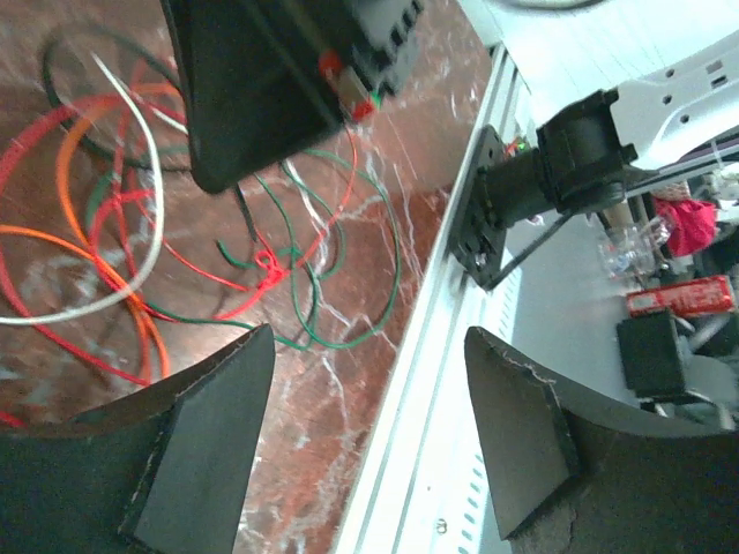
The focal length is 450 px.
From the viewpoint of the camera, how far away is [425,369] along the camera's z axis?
12.78 inches

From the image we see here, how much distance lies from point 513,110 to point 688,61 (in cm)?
30.1

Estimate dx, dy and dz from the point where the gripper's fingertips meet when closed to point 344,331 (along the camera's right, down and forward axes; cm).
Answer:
(-1.0, 1.5, 12.8)

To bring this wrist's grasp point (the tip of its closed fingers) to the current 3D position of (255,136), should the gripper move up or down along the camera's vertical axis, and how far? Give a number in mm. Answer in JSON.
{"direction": "up", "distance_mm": 67}

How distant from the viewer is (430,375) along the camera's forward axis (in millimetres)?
327

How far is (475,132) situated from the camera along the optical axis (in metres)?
0.489

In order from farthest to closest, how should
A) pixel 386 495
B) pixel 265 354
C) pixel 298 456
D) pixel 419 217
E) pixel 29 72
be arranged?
pixel 419 217 → pixel 386 495 → pixel 298 456 → pixel 29 72 → pixel 265 354

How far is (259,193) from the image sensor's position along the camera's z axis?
25.5 centimetres

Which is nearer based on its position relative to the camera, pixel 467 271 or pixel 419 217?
pixel 419 217

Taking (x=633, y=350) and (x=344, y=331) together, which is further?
(x=633, y=350)

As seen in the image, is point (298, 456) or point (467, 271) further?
point (467, 271)

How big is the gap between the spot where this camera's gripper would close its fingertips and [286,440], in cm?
10.9

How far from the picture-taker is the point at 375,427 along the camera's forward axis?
276 millimetres

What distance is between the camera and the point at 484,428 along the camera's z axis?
0.414 feet

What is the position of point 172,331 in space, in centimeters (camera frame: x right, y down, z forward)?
(-8.8, 2.4, 20.0)

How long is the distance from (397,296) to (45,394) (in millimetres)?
214

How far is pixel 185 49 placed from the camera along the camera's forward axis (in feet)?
0.459

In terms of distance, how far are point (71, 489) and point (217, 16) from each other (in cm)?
12.9

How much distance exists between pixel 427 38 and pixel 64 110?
37.1 cm

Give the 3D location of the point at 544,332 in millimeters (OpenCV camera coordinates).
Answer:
(186, 59, 483)

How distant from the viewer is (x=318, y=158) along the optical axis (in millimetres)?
297

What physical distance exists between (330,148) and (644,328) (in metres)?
0.564

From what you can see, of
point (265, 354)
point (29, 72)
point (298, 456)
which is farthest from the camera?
point (298, 456)

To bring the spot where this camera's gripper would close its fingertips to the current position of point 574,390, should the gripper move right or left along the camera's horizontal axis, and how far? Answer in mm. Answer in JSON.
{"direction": "right", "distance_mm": 47}

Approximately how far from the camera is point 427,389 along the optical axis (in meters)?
0.321

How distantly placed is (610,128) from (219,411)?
13.81 inches

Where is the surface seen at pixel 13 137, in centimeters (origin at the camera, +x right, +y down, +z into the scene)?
(-13.9, -5.5, 17.3)
